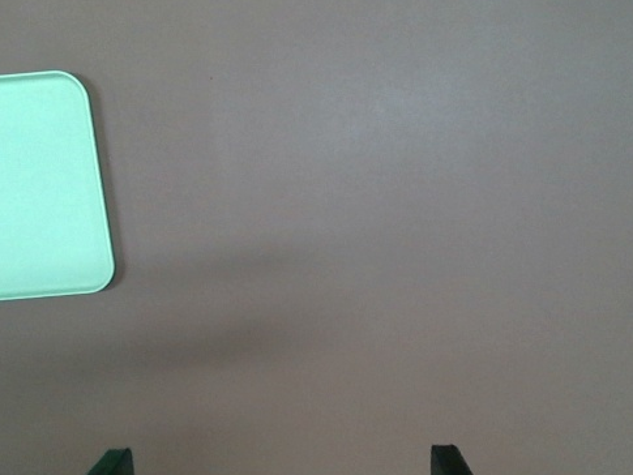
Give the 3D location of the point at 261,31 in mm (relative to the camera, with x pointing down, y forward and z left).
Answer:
(-238, 601, 64)

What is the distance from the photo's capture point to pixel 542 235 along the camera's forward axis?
2.073ft

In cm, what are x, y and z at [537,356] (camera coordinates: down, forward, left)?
(15.7, 65.1, -28.9)

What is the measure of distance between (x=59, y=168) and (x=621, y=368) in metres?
0.761

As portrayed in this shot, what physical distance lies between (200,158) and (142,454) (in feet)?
1.322

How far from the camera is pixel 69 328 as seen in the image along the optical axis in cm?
64.1

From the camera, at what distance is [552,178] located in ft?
2.046

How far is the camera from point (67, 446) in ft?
2.168

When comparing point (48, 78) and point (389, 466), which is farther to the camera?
point (389, 466)

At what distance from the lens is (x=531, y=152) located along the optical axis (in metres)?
0.619

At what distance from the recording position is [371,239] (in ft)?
2.071

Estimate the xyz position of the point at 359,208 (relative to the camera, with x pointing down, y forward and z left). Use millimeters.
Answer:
(-35, 626, -53)

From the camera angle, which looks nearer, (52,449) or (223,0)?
(223,0)

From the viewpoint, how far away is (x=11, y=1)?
1.949ft

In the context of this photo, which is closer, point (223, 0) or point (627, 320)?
point (223, 0)

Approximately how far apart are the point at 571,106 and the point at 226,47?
416 millimetres

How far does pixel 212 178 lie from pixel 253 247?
0.322 ft

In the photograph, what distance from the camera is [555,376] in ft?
2.147

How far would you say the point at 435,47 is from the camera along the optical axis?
60.4 centimetres

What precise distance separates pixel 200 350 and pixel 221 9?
41.4 centimetres

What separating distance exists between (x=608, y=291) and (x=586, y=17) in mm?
334
